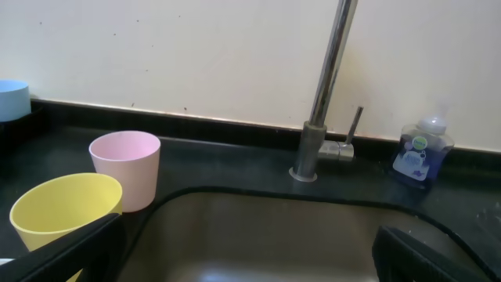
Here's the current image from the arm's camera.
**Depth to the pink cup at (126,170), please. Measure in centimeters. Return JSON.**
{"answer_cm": 26.6}

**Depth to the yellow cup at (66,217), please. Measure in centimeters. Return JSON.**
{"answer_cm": 23.5}

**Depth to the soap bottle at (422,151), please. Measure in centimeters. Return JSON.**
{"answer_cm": 38.7}

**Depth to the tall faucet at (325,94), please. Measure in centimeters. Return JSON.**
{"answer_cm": 34.3}

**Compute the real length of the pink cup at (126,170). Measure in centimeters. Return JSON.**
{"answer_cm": 9.8}

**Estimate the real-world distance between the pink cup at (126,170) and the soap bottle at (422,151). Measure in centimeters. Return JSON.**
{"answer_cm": 41.0}

